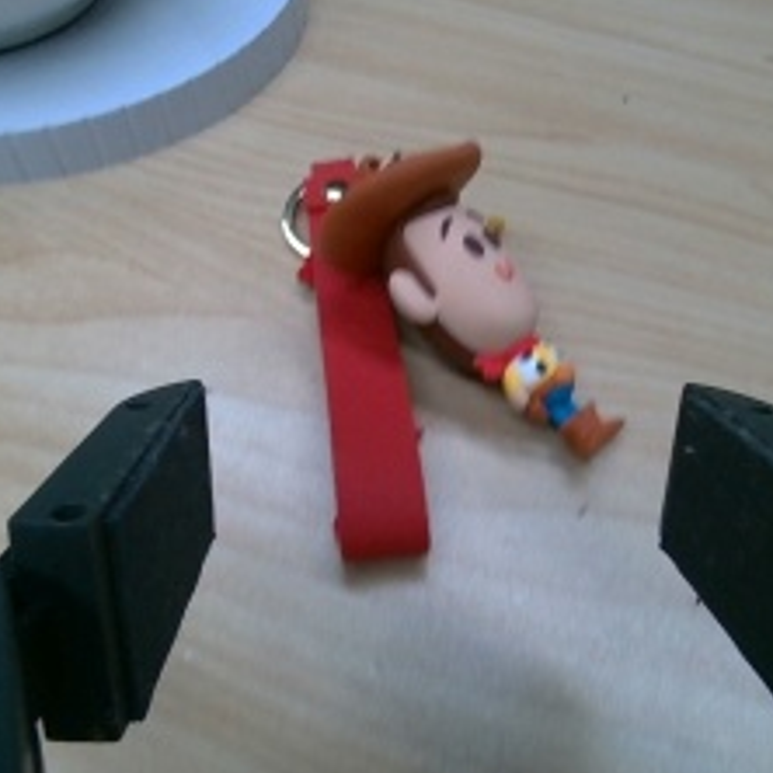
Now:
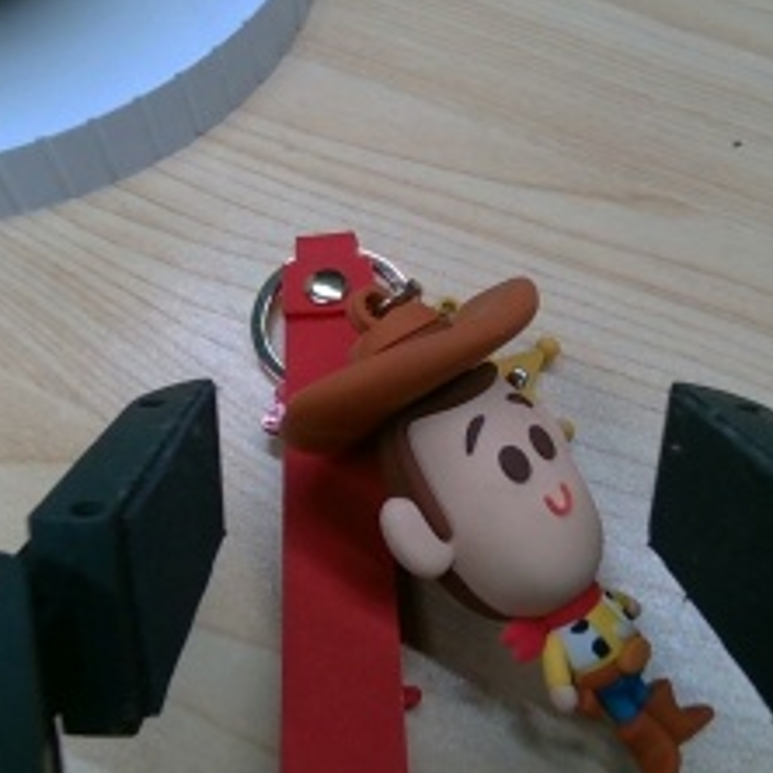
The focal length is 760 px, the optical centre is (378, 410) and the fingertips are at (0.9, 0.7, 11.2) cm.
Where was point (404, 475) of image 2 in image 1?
[401, 260]
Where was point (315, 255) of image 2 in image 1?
[326, 173]
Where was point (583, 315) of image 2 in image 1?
[520, 207]
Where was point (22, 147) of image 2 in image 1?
[110, 113]
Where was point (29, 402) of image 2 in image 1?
[124, 280]
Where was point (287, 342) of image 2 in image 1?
[310, 228]
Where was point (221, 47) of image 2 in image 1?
[246, 47]
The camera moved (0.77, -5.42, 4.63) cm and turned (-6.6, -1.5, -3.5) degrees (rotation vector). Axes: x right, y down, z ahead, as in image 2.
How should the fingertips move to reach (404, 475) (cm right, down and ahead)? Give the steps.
Same point in image 1: (401, 260)
Lens distortion: small
Corrected for the turn = (401, 260) rotated by (6.6, 1.5, 3.5) degrees = (434, 169)
Shift in y = 169 - 475 = -306 px
Pixels from centre = 169 - 410 = -241 px
Depth = (focal length * move down - pixels from centre * move ahead) / shift = (760 * (-5.42) - (-241) * 4.63) / (-306) = (-4119.2 - (-1115.83)) / (-306) = -3003.37 / (-306) = 9.8 cm
Right of the camera = (x - centre x) * depth / focal length = (404 - 378) * 9.8 / 760 = 0.3 cm
Down from the camera = (y - centre y) * depth / focal length = (475 - 410) * 9.8 / 760 = 0.8 cm
Offset = (right, down, depth) - fingertips = (0.3, 0.8, 9.8) - (0.9, 0.7, 11.2) = (-0.6, 0.1, -1.4) cm
Between the fingers? yes
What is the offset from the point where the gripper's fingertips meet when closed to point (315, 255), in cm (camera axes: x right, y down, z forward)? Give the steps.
Same point in image 1: (326, 173)
Lens distortion: small
Corrected for the turn = (326, 173) rotated by (6.6, 1.5, 3.5) degrees = (362, 71)
Shift in y = 71 - 255 = -184 px
Pixels from centre = 71 - 410 = -339 px
Depth = (focal length * move down - pixels from centre * move ahead) / shift = (760 * (-5.42) - (-339) * 4.63) / (-184) = (-4119.2 - (-1569.57)) / (-184) = -2549.63 / (-184) = 13.9 cm
Right of the camera = (x - centre x) * depth / focal length = (315 - 378) * 13.9 / 760 = -1.2 cm
Down from the camera = (y - centre y) * depth / focal length = (255 - 410) * 13.9 / 760 = -2.8 cm
Offset = (right, down, depth) - fingertips = (-1.2, -2.8, 13.9) - (0.9, 0.7, 11.2) = (-2.1, -3.5, 2.7) cm
Between the fingers? no
